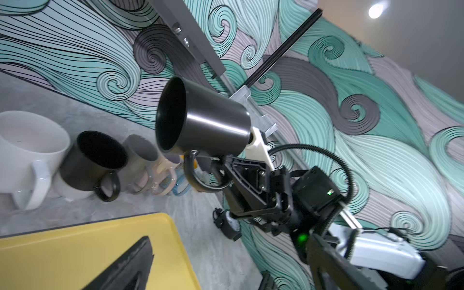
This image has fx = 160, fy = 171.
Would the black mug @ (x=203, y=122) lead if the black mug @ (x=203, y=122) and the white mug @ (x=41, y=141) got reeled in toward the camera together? yes
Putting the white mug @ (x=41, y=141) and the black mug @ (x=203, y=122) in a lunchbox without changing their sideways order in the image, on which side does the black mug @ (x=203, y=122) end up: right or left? right
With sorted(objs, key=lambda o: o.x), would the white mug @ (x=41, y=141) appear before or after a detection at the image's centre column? before
